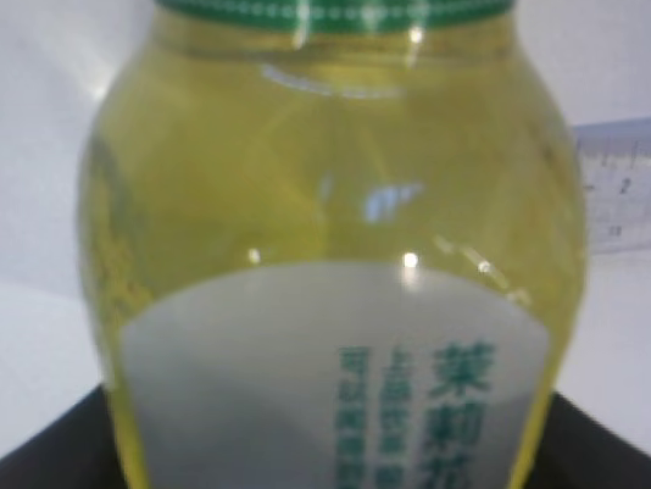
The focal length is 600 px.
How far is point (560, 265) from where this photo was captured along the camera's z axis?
133 mm

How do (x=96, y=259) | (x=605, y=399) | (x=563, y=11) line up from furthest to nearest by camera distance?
(x=605, y=399)
(x=96, y=259)
(x=563, y=11)

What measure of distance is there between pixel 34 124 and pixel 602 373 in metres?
0.141

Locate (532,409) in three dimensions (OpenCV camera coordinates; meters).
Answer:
(0.029, 0.023, 0.088)

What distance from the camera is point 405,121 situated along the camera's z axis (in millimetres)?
122

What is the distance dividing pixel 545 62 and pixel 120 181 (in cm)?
8.5

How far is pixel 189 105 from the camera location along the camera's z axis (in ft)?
0.396

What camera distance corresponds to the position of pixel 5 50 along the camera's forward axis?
0.342ft

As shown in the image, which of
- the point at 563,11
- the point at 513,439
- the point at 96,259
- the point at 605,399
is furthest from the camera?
the point at 605,399

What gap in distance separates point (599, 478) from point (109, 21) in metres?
0.100

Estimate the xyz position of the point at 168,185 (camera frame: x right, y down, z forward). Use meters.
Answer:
(-0.033, -0.012, 0.125)

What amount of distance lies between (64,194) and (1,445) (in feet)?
0.269

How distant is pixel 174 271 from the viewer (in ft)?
0.432

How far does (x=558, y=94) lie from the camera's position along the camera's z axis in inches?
4.44

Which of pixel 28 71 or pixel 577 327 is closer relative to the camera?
pixel 28 71

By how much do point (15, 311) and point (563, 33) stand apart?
0.129m

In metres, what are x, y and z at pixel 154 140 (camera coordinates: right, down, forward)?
(-0.035, -0.021, 0.121)

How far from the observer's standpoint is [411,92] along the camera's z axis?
0.391ft

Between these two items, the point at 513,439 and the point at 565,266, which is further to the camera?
the point at 565,266

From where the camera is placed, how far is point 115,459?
75 millimetres

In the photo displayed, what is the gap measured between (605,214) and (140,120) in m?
0.096

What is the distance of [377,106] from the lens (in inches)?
4.78
